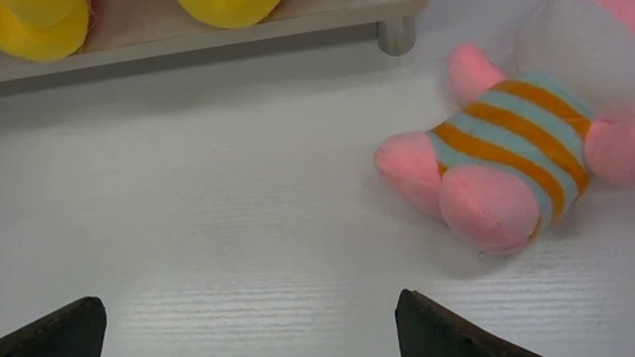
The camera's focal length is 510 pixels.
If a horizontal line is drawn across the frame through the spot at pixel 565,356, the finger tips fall above it.
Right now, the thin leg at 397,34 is 24.6 cm from the gripper tips.
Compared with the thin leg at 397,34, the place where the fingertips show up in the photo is lower.
